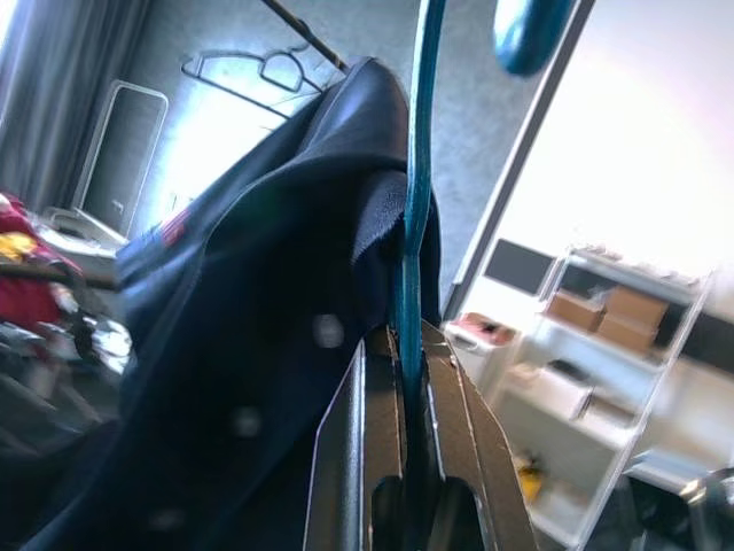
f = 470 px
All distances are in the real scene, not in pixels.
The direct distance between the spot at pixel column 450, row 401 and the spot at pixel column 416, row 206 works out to 1.4 inches.
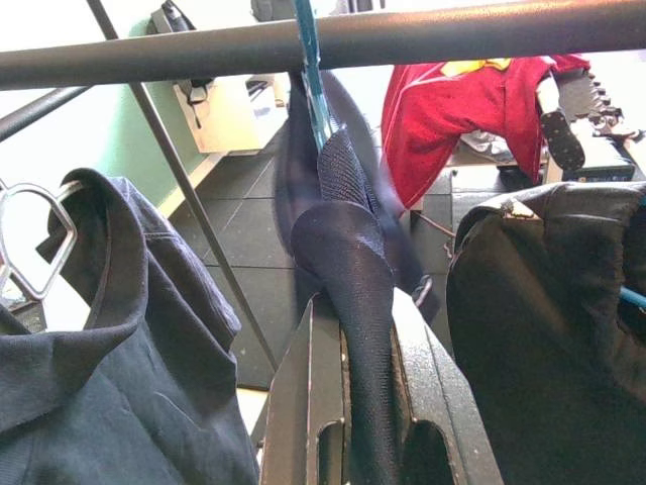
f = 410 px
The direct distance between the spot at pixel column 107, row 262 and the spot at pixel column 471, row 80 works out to 45.8 inches.
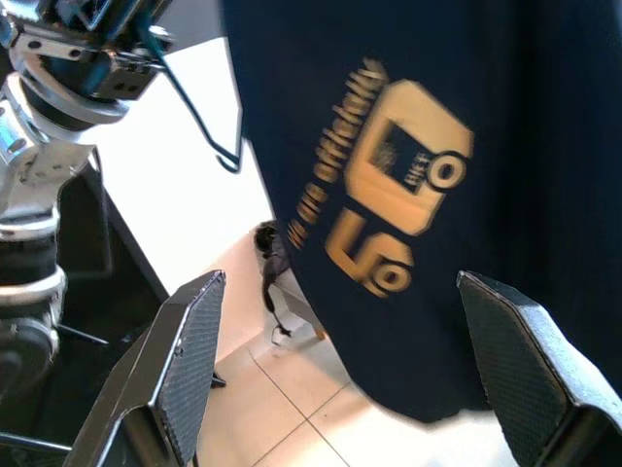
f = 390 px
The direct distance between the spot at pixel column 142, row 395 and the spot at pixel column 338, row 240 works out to 9.3 inches.
